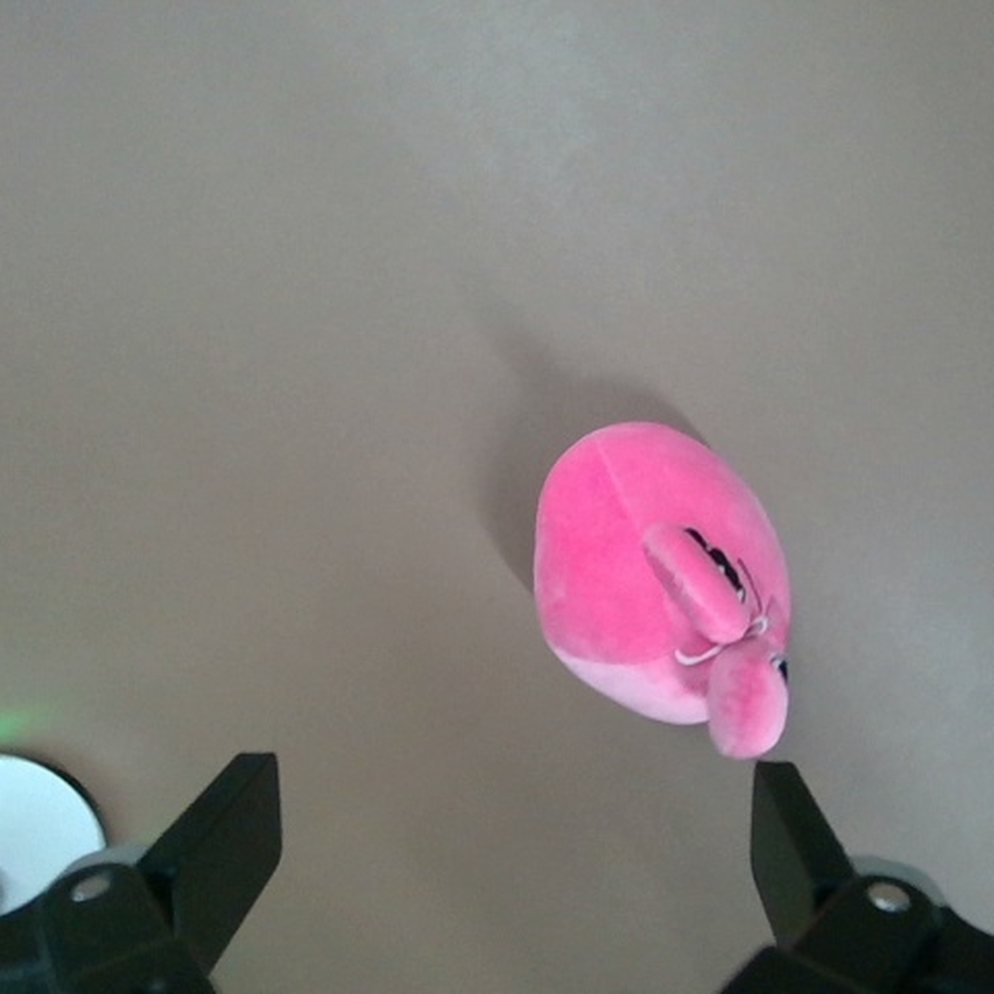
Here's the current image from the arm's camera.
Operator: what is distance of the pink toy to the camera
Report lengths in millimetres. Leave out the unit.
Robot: 368
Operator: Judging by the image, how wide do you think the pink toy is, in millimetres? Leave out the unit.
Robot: 139
